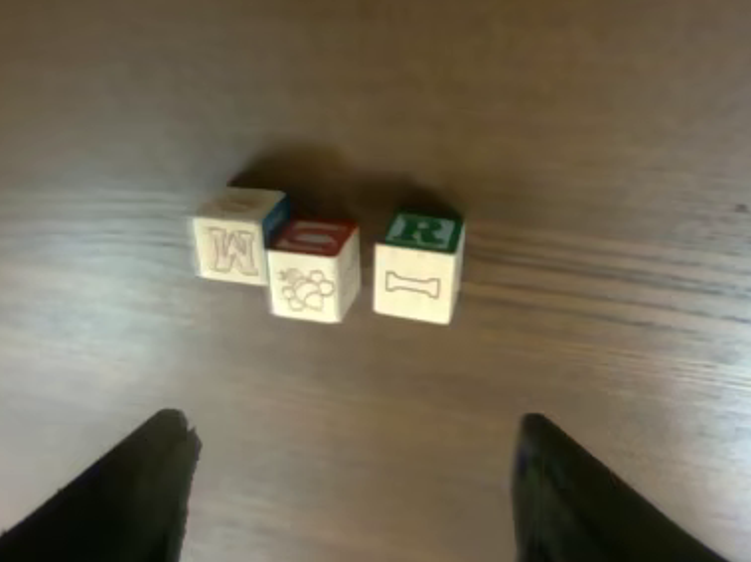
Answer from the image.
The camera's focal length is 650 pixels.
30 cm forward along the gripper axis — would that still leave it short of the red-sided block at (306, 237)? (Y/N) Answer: N.
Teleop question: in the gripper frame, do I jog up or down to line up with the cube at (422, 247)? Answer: Down.
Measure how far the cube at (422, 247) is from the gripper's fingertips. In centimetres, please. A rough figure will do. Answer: 14 cm.
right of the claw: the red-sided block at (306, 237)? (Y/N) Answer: N.
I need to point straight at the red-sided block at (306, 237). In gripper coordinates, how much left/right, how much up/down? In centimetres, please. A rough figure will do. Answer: 2 cm to the left, 5 cm down.
